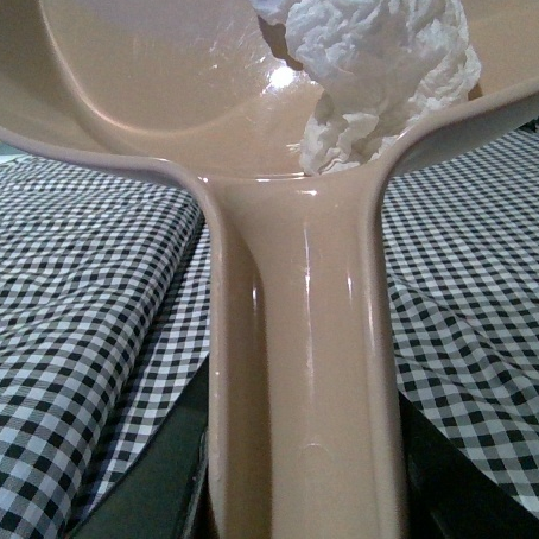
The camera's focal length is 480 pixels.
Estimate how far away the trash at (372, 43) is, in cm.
12.5
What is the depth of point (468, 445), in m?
0.359
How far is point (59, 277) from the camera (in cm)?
60.1
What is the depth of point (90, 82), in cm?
18.2
